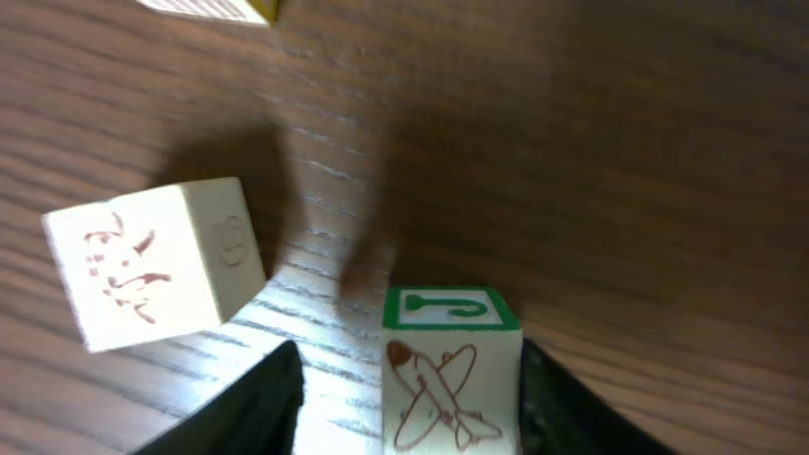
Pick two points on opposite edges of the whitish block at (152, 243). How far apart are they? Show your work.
Real size ~ 3.0 cm
Edge pixels: (141, 193), (173, 335)
Size in pixels = sqrt((173 - 141)**2 + (335 - 193)**2) = 146 px
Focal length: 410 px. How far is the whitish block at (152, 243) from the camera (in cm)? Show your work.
Distance = focal length * real size / size in pixels = 410 * 3.0 / 146 = 8.4 cm
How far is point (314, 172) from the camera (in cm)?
10.9
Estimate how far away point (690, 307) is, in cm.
11.4
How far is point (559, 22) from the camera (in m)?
0.103
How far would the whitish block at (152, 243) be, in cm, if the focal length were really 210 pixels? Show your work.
Distance = focal length * real size / size in pixels = 210 * 3.0 / 146 = 4.3 cm
